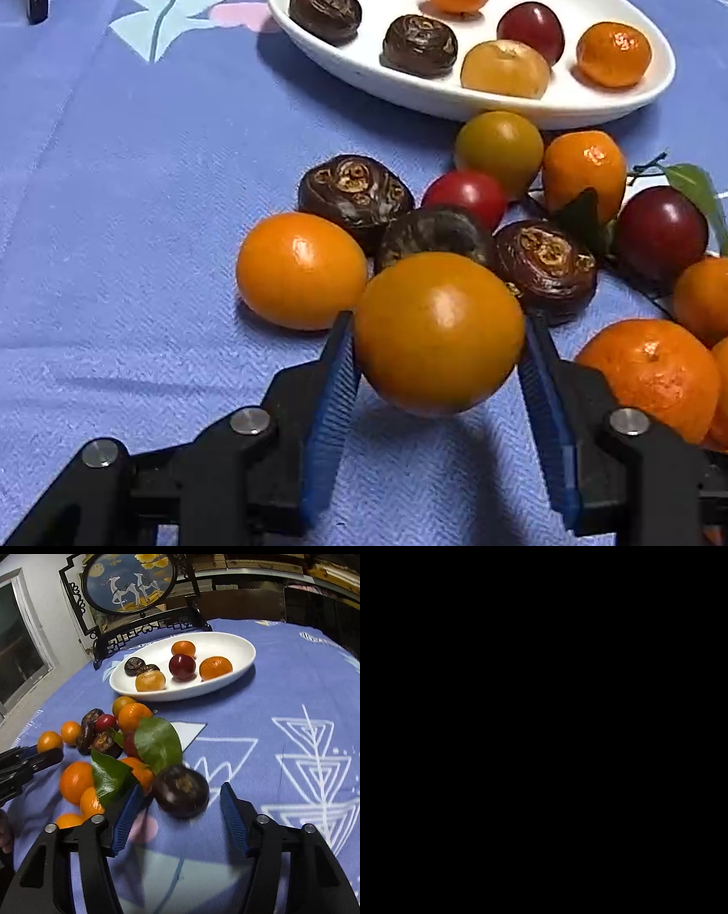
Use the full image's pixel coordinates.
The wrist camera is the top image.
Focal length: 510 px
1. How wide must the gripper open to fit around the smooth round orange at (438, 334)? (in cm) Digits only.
3.7
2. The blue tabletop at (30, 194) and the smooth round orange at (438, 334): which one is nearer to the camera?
smooth round orange
